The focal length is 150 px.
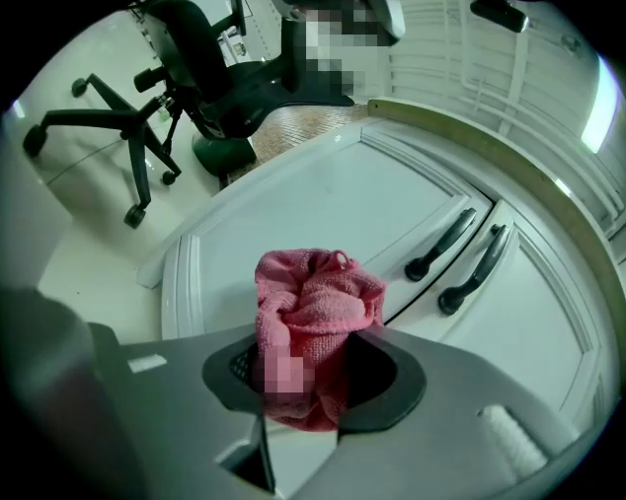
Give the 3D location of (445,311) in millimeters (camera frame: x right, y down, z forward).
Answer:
(99, 46, 84)

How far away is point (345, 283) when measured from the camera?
93 millimetres

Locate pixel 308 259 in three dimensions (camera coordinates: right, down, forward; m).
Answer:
(-0.003, 0.007, 0.107)

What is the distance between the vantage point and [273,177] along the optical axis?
238mm

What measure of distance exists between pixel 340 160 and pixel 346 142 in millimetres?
63

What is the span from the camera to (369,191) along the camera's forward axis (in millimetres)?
171

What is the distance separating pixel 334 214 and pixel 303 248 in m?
0.053

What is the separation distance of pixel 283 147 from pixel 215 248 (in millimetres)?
1737

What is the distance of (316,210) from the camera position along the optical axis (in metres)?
0.177

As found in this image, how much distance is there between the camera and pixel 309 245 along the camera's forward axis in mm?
155

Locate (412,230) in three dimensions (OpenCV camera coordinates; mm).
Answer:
(99, -19, 132)

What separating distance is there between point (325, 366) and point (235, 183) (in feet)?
1.063

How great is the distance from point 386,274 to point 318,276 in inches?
2.40

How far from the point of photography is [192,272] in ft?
0.591

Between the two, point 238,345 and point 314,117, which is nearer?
point 238,345

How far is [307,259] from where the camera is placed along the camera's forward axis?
107 mm

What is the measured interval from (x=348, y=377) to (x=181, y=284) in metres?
0.237

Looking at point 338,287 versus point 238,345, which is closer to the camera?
point 238,345

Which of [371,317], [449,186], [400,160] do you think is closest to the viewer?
[371,317]

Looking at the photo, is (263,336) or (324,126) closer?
(263,336)

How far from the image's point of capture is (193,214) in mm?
265

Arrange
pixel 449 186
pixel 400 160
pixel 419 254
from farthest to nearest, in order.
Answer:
pixel 400 160 > pixel 449 186 > pixel 419 254

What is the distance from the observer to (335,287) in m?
0.093
